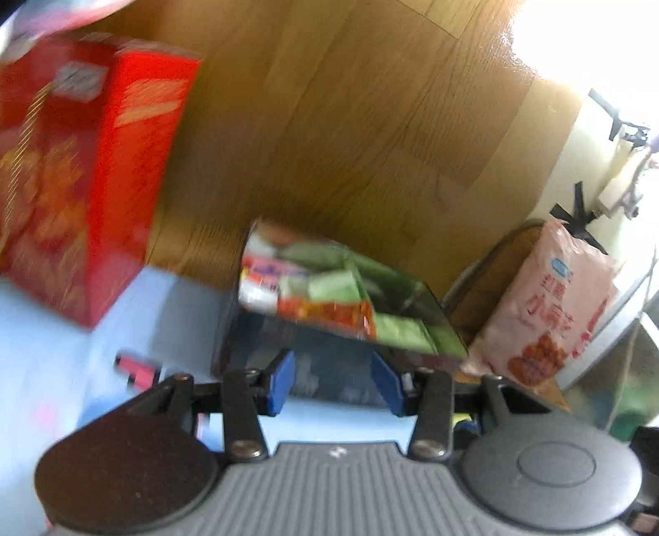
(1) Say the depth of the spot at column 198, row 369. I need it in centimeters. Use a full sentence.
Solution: Looking through the camera, the spot at column 198, row 369 is about 21.4cm away.
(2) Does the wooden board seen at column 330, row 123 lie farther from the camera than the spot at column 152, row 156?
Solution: Yes
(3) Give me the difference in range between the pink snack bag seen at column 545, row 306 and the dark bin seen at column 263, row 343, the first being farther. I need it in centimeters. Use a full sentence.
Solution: The depth gap between the dark bin seen at column 263, row 343 and the farther pink snack bag seen at column 545, row 306 is 11.9cm.
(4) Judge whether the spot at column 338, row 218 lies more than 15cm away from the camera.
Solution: Yes
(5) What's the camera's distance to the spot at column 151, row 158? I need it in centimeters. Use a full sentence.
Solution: From where the picture was taken, the spot at column 151, row 158 is about 18.4cm away.
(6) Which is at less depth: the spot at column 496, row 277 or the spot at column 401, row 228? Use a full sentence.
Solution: Comparing the spot at column 496, row 277 and the spot at column 401, row 228, the smaller distance from the camera belongs to the spot at column 401, row 228.
